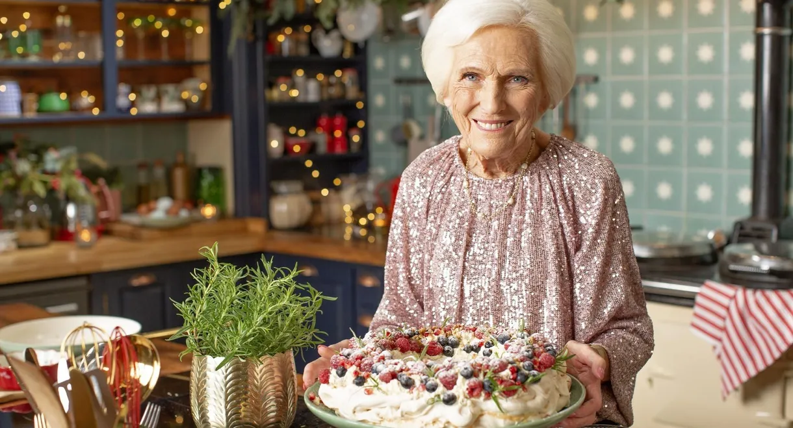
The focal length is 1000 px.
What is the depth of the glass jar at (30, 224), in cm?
374.4
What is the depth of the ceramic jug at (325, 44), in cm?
443.8
